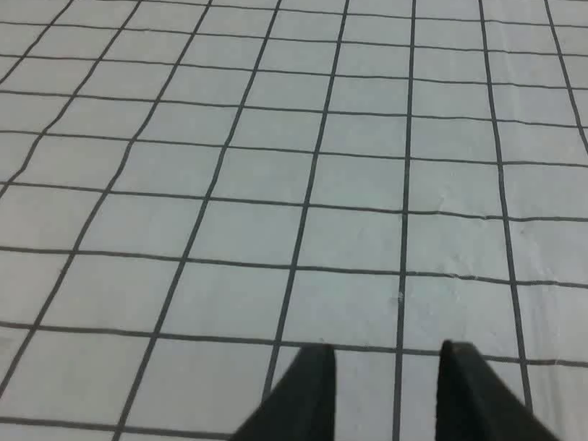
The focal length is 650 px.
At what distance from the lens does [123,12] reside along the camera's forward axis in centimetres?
45.7

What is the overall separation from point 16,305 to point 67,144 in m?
0.11

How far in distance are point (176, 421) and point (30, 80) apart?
248 millimetres

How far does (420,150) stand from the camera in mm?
340

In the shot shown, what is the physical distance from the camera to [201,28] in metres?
0.44

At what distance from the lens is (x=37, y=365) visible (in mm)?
256

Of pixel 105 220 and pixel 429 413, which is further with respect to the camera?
pixel 105 220

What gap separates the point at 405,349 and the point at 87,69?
0.874ft

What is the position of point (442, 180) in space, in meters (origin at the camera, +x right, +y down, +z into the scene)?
(0.074, -0.020, 0.322)

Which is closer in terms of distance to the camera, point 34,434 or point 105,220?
point 34,434

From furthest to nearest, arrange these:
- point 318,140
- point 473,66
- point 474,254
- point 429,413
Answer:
point 473,66 → point 318,140 → point 474,254 → point 429,413

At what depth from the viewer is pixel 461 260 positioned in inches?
11.14

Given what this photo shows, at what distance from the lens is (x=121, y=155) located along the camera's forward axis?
13.61 inches

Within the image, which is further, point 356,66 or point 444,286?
point 356,66

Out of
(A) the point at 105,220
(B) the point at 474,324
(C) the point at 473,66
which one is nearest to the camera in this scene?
(B) the point at 474,324

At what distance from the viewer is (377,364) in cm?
24.8

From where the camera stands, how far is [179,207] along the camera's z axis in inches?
12.41

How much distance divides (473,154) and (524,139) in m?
0.03

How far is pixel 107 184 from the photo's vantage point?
329 mm

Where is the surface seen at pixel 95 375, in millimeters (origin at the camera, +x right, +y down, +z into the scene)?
(-73, 57, 251)

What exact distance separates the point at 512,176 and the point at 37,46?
0.987 feet

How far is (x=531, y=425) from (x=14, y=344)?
226 mm

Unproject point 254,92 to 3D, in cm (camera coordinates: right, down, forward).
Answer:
(-2.2, -7.5, 38.4)
